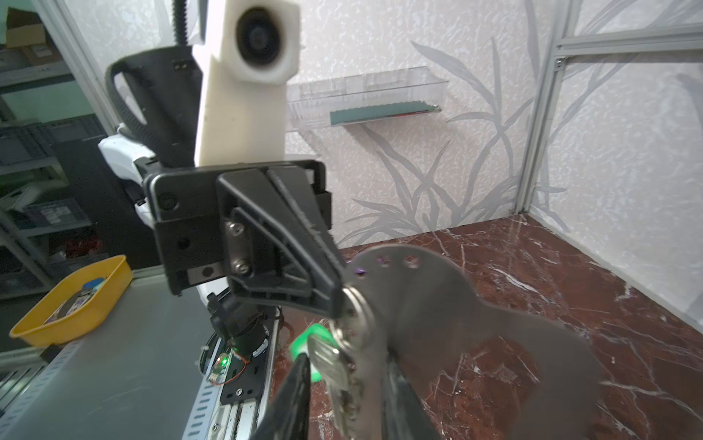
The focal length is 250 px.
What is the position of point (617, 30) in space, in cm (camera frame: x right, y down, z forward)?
(52.3, -34.0, 47.1)

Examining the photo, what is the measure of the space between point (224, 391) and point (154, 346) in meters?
0.230

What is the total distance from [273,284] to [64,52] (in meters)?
0.718

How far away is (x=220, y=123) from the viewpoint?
125mm

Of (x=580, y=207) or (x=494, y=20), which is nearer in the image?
(x=494, y=20)

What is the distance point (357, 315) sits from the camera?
0.088m

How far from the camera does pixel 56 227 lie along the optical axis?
6.315 ft

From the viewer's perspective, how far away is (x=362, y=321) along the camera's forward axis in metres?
0.088

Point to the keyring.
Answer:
[438,304]

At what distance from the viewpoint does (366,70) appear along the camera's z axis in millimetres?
578

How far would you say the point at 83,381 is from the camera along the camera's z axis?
49.0cm

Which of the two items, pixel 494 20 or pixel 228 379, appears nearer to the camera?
pixel 228 379

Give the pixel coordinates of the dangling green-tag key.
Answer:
(325,359)

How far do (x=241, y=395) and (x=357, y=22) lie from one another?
0.714 metres

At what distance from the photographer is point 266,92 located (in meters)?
0.129

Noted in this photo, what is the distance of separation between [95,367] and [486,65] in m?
1.071

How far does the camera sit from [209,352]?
19.67 inches

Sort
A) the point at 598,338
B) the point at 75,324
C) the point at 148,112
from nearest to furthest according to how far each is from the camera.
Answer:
the point at 148,112 < the point at 598,338 < the point at 75,324

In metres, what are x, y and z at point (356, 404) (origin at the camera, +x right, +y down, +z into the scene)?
(0.005, 0.067, 0.097)
